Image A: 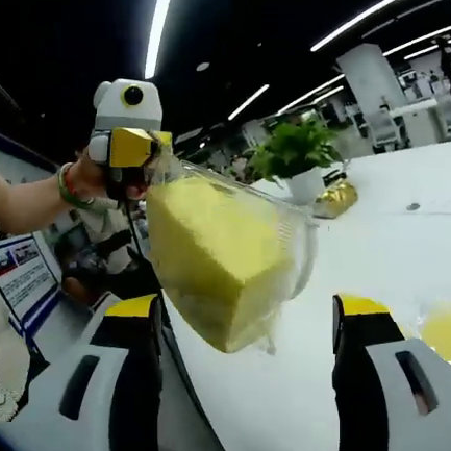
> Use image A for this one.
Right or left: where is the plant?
right
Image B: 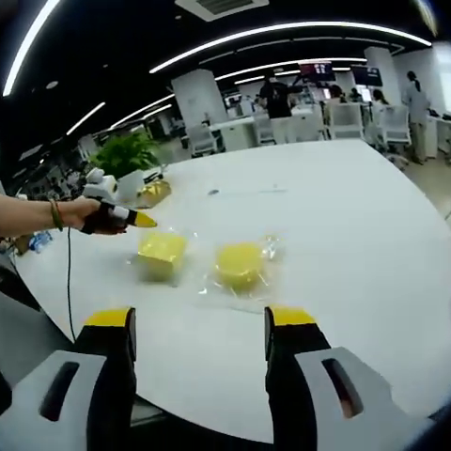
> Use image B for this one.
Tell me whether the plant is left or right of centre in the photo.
left
